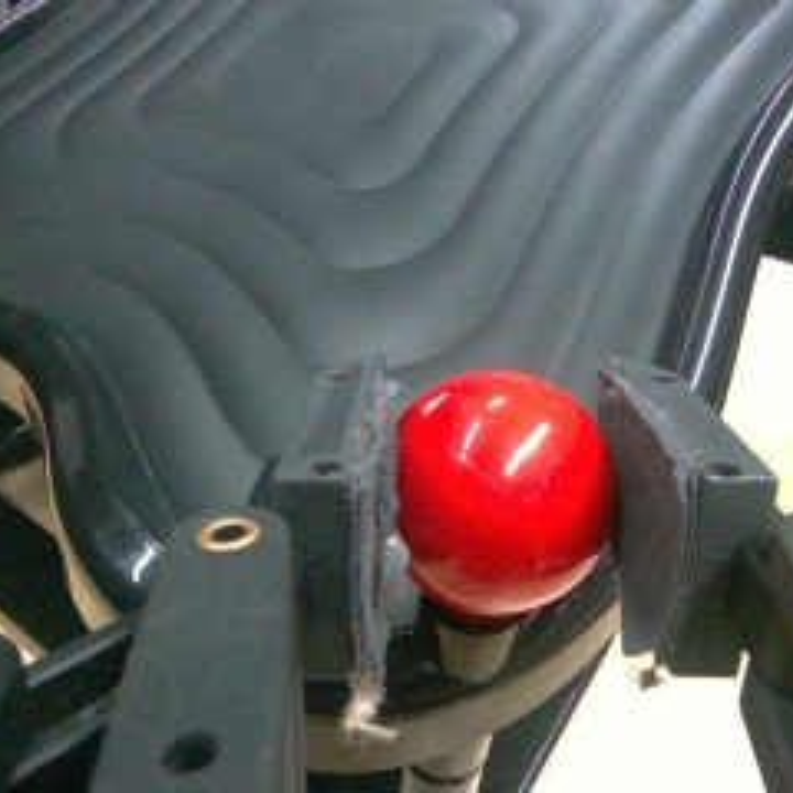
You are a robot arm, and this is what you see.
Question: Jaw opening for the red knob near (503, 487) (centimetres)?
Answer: 2.8 centimetres

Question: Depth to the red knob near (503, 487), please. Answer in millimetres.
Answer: 90 millimetres

